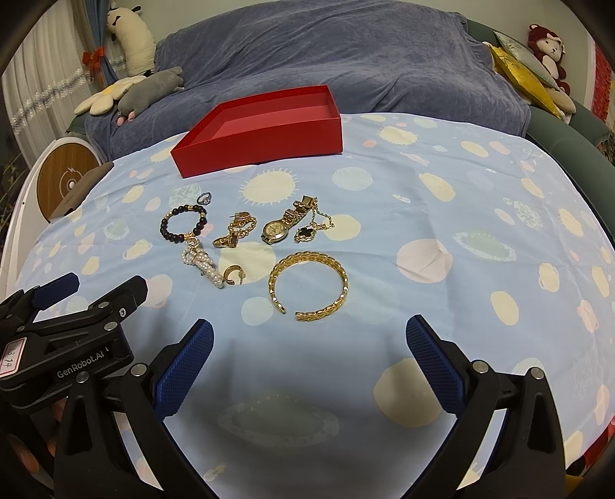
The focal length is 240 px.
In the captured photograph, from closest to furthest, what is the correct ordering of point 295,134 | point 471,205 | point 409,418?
point 409,418, point 471,205, point 295,134

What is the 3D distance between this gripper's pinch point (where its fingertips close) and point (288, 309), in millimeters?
38

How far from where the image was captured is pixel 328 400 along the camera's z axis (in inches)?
4.72

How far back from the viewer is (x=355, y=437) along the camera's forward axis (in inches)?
4.04

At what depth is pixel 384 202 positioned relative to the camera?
0.745ft

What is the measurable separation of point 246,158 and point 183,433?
30.7 cm

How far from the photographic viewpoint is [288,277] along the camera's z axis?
0.594 ft

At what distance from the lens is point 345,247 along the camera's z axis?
19.6cm

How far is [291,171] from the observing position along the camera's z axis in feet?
0.904

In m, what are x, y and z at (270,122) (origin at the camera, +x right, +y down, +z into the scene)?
(-0.072, -0.243, 0.402)

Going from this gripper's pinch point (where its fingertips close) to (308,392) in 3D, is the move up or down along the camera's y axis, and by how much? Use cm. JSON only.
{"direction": "down", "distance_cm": 5.0}

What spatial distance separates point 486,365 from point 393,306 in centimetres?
9.5

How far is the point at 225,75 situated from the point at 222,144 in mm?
1091

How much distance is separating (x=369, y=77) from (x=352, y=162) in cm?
68.5

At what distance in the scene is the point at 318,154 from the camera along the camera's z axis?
29.0cm

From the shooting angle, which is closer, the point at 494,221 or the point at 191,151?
the point at 494,221

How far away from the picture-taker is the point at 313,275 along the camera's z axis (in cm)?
18.1

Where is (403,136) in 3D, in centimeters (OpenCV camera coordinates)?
(15.1, -17.8, 32.3)

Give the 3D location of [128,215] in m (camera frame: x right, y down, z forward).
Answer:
(-0.263, -0.050, 0.272)

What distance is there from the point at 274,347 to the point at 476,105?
1057 mm

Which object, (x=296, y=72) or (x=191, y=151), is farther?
(x=296, y=72)

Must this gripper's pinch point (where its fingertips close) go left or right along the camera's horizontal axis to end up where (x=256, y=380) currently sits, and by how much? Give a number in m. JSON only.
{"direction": "left", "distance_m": 0.034}

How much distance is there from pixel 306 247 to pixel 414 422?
0.157 metres

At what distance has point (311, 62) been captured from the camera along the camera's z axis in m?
0.866

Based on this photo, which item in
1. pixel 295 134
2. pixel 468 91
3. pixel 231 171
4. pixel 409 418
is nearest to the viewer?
pixel 409 418

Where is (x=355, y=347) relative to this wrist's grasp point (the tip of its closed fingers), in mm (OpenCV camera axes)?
(30, 27, 12)
